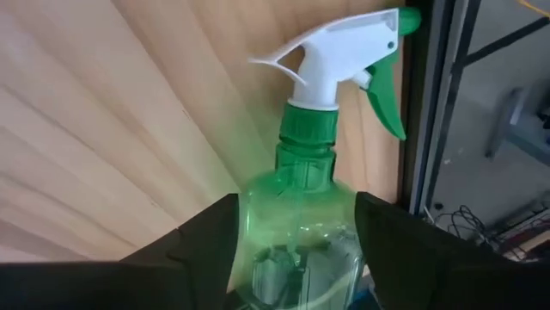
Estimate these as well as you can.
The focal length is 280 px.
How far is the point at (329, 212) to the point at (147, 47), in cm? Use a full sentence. In the real scene, the point at (329, 212) and the point at (147, 47) are separated by 11.6 cm, point to point.
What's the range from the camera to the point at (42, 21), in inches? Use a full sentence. The point at (42, 21) has a depth from the camera of 4.0 in.
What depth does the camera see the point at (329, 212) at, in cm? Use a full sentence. In camera coordinates, the point at (329, 212) has a depth of 14.5 cm.
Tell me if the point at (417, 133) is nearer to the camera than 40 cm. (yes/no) Yes
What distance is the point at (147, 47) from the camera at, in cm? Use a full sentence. From the lens, the point at (147, 47) is about 11.9 cm away.
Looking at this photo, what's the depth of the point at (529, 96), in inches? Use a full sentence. The z-distance from the camera to the point at (529, 96) is 75.8 in.
